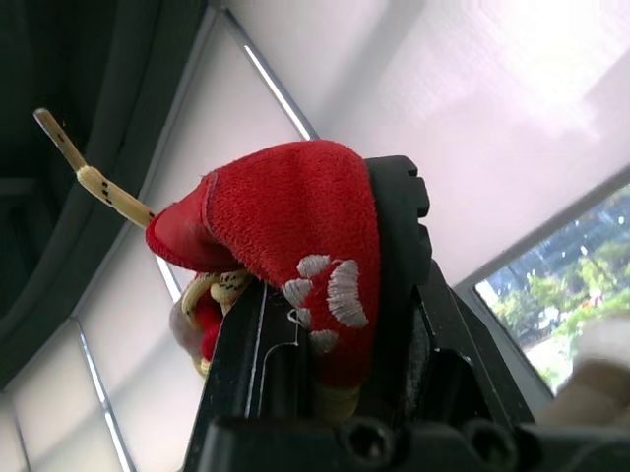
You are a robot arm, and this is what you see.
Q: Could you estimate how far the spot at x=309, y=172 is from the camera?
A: Roughly 6.9 cm.
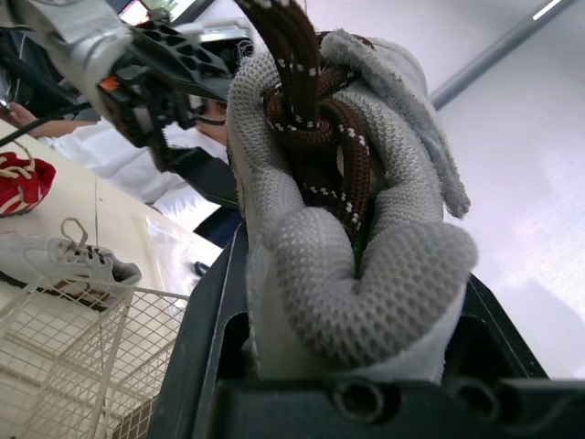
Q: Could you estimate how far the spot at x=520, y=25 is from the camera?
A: Roughly 82.2 cm.
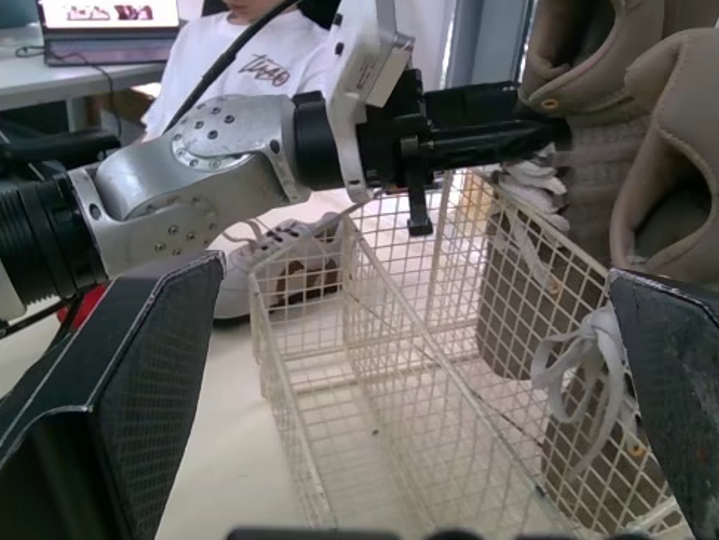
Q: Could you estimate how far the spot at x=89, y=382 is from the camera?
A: Roughly 6.3 cm.
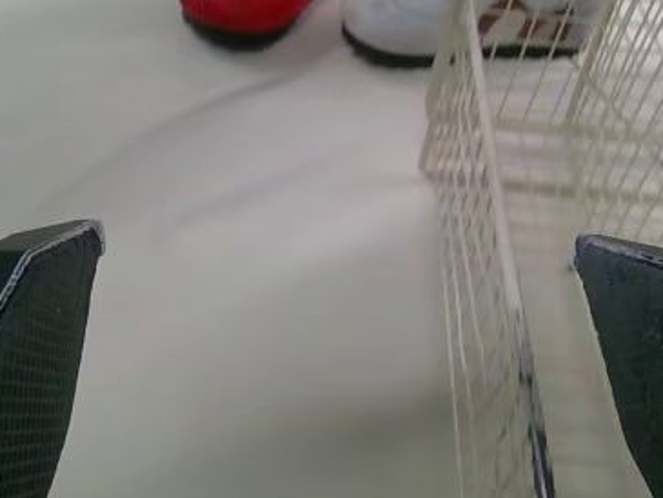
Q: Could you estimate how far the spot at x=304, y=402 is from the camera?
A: Roughly 24.5 cm.
